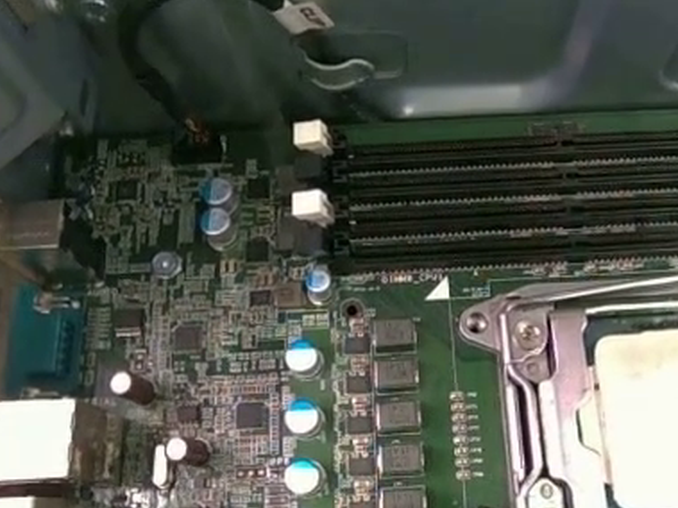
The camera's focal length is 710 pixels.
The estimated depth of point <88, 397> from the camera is 18.7 centimeters.
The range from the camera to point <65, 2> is 16.0 centimeters.
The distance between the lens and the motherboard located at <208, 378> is 18.7 centimeters.
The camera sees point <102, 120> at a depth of 20.8 centimeters.
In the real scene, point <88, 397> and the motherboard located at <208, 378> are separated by 3.0 centimeters, point to point.
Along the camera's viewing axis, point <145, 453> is 18.1 centimeters out.
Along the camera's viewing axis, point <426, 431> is 17.6 centimeters out.
